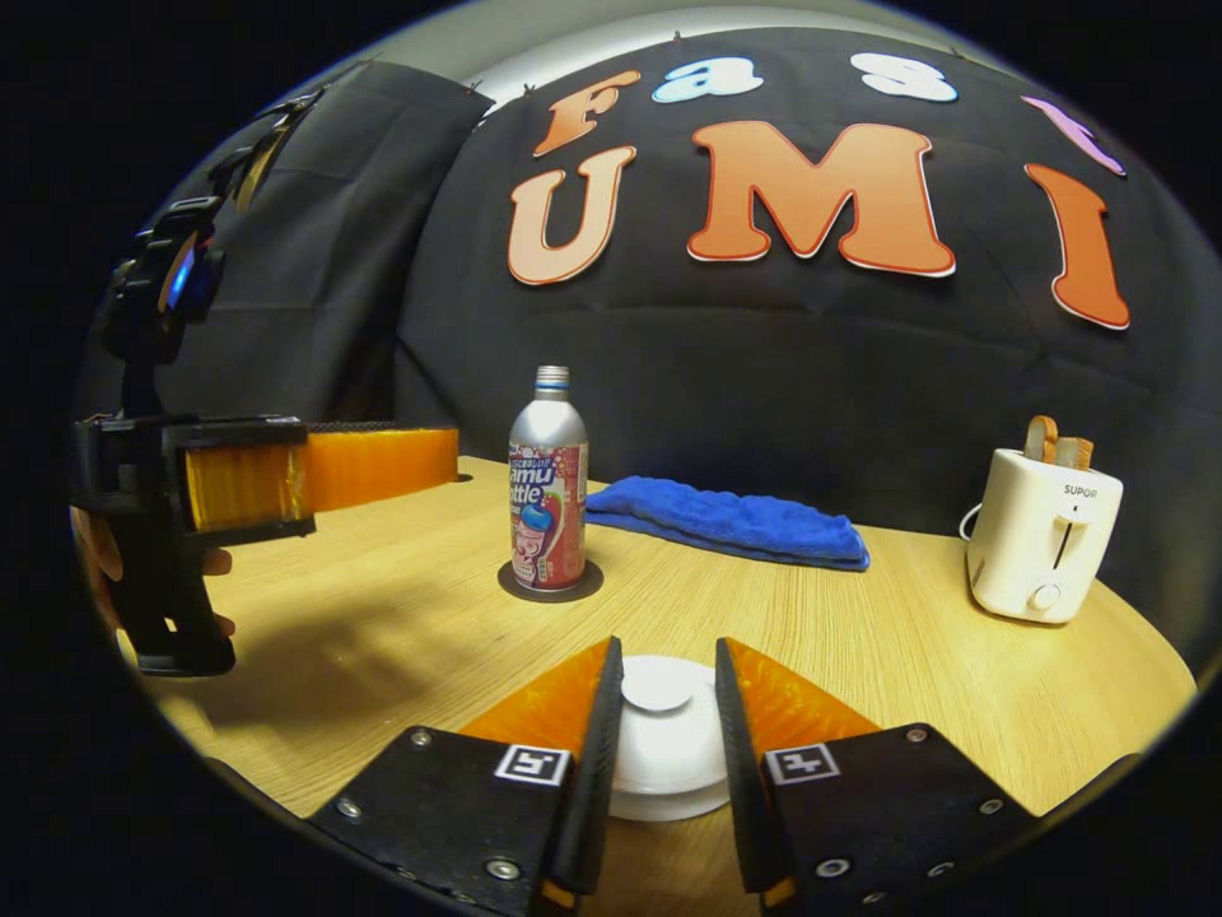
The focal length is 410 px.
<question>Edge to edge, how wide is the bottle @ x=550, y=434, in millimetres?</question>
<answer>58 mm.</answer>
